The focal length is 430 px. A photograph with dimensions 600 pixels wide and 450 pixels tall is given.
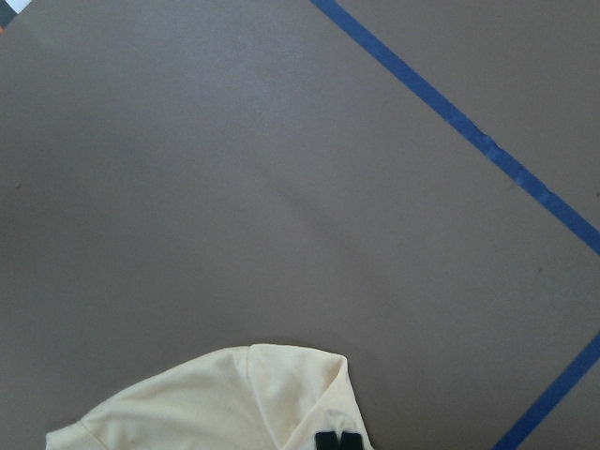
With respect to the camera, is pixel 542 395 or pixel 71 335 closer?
pixel 542 395

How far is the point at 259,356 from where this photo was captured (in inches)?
9.65

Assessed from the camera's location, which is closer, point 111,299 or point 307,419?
point 307,419

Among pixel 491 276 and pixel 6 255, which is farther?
pixel 6 255

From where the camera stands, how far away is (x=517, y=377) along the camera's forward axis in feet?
0.820

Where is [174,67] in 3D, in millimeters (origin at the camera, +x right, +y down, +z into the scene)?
(-80, -98, 274)

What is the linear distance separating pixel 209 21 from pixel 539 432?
1.037 ft

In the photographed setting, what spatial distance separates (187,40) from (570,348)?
29.5 centimetres

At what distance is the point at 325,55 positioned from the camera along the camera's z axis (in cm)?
26.7

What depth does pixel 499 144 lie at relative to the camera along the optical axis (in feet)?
0.844

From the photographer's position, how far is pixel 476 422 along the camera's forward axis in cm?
25.0

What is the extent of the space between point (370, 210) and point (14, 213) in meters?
0.226

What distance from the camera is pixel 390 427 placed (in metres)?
0.254

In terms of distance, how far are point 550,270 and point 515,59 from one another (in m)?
0.127

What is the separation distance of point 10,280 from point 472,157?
0.297 meters

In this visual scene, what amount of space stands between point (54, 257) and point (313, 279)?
164 millimetres

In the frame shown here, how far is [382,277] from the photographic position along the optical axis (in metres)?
0.258

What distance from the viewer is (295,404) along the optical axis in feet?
0.809

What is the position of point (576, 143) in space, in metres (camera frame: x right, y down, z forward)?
(0.161, -0.047, 0.254)

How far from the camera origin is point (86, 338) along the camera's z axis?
0.880 ft

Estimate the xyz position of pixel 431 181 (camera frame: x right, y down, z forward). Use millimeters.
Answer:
(78, -25, 259)
